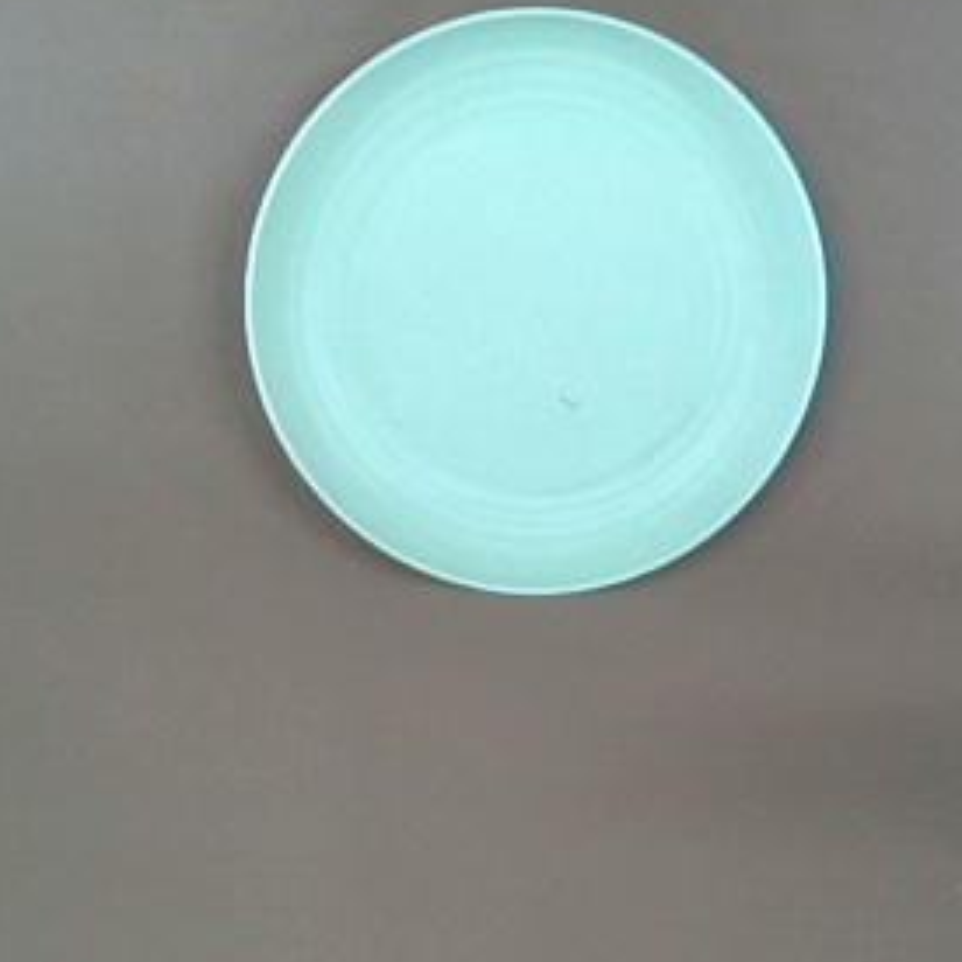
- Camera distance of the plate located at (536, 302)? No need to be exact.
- approximately 544 millimetres
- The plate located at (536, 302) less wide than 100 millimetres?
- nope
